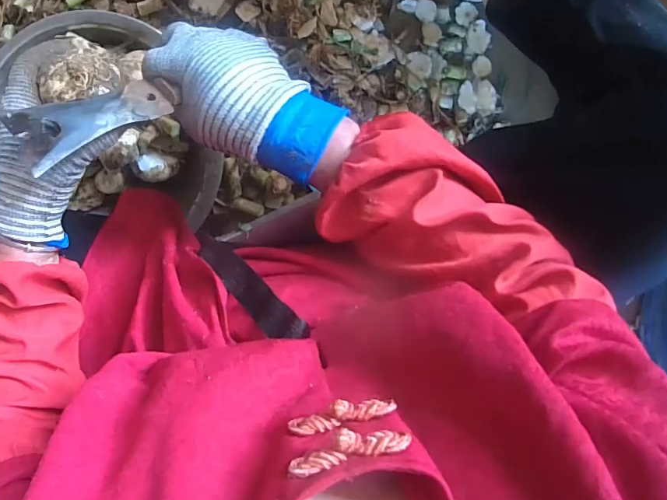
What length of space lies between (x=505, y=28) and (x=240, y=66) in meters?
0.305

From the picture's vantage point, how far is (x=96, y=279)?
1.258ft

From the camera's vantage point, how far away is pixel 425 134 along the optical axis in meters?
0.301

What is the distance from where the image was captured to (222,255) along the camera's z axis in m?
0.342

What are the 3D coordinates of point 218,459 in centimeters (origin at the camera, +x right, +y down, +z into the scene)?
(-4.5, 9.4, 19.5)

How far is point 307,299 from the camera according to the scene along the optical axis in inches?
12.43

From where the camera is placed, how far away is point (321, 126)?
0.309 meters

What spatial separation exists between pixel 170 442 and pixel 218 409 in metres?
0.031

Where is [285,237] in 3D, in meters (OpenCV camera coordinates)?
(-0.047, -0.012, 0.471)

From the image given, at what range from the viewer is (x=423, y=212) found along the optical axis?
11.41 inches

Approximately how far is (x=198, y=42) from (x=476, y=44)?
0.441 metres

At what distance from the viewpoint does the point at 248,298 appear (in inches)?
12.46

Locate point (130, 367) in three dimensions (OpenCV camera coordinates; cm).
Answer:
(-12.2, 7.5, 27.2)

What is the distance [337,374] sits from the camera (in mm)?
248

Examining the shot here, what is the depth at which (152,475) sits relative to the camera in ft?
0.603
